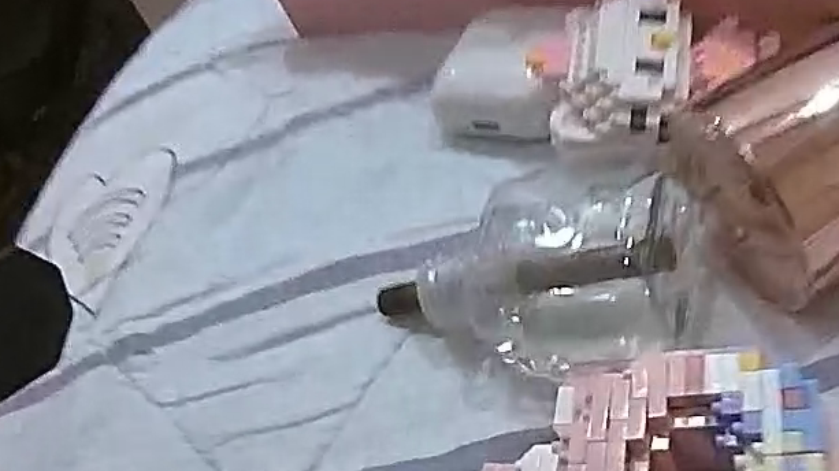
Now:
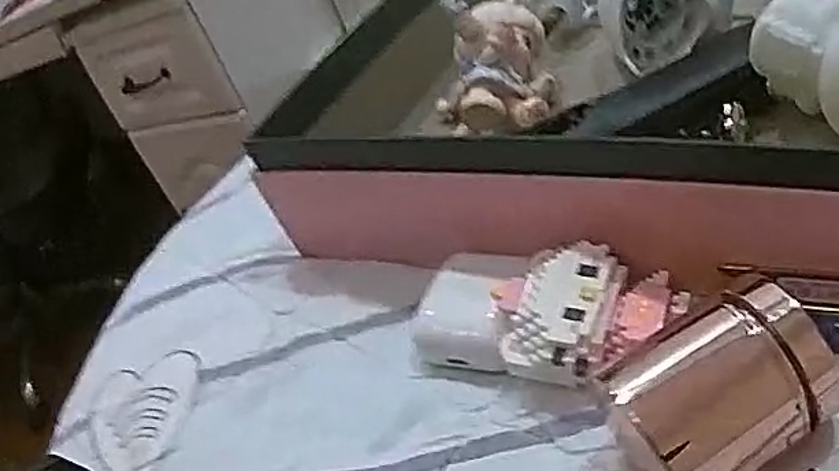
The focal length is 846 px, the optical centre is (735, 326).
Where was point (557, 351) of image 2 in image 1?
[636, 111]
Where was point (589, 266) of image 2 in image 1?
[653, 12]
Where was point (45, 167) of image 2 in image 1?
[40, 33]
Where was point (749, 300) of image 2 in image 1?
out of view
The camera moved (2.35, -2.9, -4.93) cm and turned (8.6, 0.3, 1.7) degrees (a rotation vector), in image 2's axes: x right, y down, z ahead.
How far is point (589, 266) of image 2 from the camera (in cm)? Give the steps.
Same point in image 1: (653, 12)
Lens distortion: too large to triangulate
Depth by eye ≈ 25.2 cm
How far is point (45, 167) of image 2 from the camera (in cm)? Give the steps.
Same point in image 1: (40, 33)
Lens distortion: too large to triangulate
Depth by eye ≈ 124.5 cm
